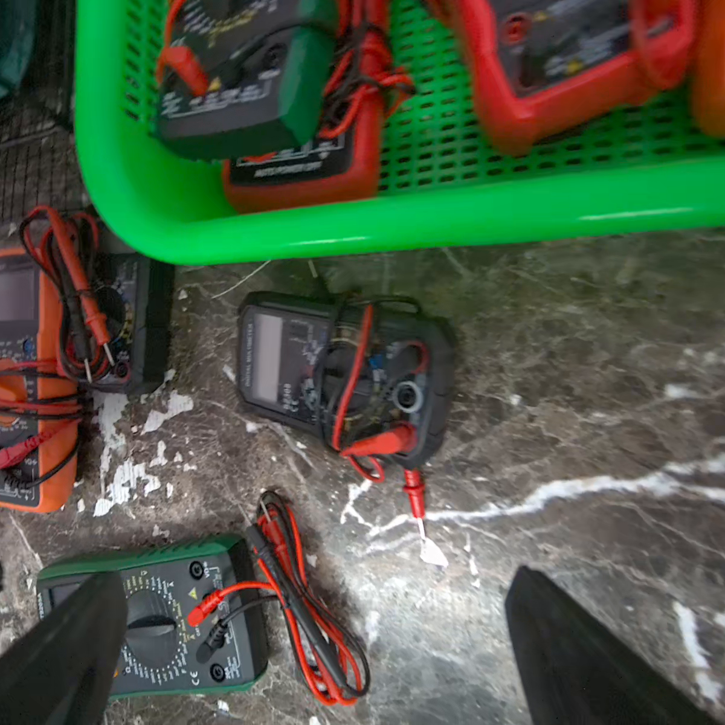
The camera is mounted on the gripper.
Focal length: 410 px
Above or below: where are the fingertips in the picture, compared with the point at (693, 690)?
Above.
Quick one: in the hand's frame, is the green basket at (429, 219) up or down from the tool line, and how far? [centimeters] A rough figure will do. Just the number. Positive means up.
7
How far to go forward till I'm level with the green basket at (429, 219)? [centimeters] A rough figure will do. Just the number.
7
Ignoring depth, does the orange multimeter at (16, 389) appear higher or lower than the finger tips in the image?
Higher.
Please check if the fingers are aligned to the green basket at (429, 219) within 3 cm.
Nope.
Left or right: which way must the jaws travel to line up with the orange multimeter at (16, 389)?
left
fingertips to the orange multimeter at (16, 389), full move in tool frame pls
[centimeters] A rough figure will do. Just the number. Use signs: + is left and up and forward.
20, -5, 18
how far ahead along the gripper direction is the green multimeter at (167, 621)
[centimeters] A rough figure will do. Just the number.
9
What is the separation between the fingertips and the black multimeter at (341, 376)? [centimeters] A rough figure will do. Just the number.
11
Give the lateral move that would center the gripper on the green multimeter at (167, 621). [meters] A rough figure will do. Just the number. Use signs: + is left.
0.09
